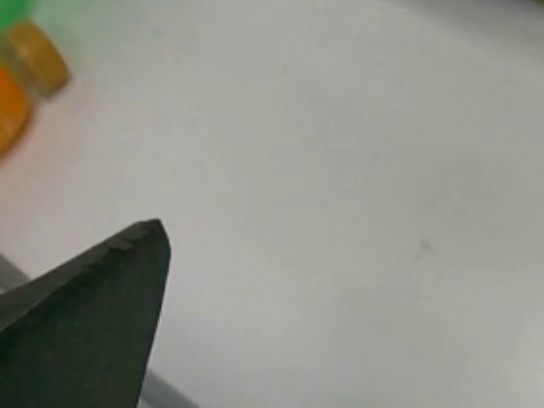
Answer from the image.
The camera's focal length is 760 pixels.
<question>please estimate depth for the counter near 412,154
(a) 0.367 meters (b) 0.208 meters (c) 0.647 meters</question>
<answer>(a) 0.367 meters</answer>
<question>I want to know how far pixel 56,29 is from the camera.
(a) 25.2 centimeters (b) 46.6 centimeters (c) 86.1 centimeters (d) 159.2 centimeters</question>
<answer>(b) 46.6 centimeters</answer>
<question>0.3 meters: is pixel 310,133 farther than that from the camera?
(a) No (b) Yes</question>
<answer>(b) Yes</answer>
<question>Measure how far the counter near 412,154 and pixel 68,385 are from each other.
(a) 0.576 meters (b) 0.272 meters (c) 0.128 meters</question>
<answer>(b) 0.272 meters</answer>
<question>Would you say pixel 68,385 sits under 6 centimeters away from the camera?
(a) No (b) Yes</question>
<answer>(a) No</answer>
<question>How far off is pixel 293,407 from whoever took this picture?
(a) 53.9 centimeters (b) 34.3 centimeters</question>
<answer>(b) 34.3 centimeters</answer>
